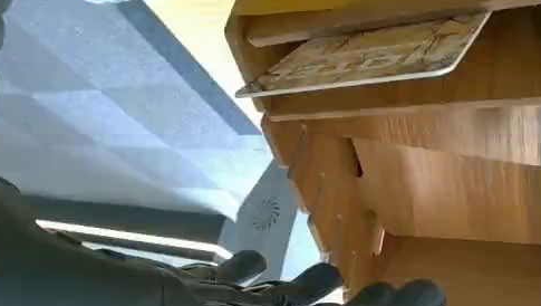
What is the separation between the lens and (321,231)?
21.7cm

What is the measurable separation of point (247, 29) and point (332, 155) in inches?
3.13

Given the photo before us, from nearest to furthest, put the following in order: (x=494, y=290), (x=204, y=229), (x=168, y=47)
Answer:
(x=494, y=290)
(x=168, y=47)
(x=204, y=229)

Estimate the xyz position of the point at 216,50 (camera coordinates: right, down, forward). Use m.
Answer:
(-0.032, -0.061, 0.299)

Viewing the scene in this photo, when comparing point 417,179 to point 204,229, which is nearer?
point 417,179

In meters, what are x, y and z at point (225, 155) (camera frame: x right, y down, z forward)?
(-0.222, 0.017, 2.503)

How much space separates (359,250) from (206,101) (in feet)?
6.21

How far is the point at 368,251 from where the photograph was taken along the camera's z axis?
253mm

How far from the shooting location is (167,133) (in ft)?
8.06

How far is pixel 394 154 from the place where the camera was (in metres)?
0.22

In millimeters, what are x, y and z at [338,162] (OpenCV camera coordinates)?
(32, 5, 227)

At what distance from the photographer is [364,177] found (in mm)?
242

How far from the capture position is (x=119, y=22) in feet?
5.87

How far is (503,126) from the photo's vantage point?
0.540 feet

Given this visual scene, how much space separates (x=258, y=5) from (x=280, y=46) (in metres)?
0.02

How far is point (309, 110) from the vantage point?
0.558 feet

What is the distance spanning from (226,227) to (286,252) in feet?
6.99

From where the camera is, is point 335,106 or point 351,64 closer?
point 351,64

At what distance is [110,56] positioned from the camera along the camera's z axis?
1994 mm

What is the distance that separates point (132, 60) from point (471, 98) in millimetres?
1960

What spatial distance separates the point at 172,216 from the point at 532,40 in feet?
11.47

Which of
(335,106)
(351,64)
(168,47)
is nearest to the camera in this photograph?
(351,64)

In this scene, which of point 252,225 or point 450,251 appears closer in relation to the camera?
point 450,251
